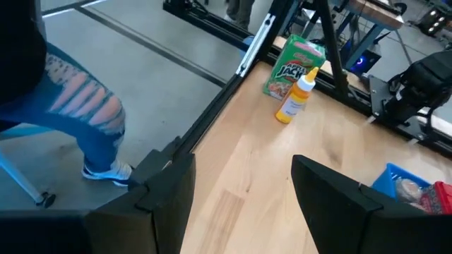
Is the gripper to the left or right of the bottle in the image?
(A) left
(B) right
(A)
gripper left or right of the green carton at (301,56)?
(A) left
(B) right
(A)
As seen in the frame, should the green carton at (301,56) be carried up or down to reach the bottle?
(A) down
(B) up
(A)
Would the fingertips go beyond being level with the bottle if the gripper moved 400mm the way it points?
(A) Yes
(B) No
(A)
